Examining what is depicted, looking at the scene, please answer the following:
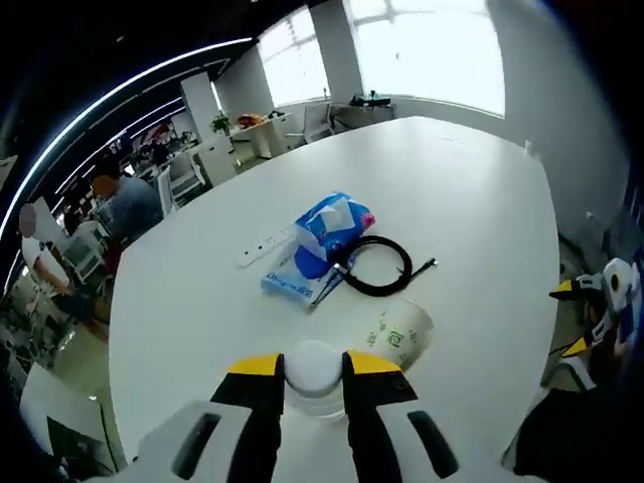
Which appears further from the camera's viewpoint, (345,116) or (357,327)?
(345,116)

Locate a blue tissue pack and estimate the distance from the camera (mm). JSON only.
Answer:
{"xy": [324, 229], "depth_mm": 361}

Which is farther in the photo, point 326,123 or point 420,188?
point 326,123

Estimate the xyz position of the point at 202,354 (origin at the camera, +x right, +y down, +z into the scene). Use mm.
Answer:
(-198, 170, 298)

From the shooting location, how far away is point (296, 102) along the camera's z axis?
3.154 m

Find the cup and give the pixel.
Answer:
(400, 332)

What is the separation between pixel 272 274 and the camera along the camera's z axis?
14.64 inches

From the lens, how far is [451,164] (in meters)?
0.634

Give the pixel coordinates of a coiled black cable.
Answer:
[379, 267]

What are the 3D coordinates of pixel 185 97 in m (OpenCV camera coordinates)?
(-3.259, -3.890, 3.357)

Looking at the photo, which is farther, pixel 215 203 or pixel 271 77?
pixel 271 77

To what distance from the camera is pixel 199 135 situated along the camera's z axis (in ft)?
13.639

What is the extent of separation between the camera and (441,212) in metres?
0.446

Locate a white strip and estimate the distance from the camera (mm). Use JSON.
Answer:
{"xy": [266, 246], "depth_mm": 470}

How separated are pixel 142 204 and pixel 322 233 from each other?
1.308 meters

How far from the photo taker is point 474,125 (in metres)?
1.331

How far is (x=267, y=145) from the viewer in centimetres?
319.1

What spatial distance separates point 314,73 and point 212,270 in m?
3.553

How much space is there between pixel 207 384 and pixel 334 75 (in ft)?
11.032

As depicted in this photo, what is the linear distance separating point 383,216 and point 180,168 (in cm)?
250.8

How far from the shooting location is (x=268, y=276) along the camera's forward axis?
366 mm
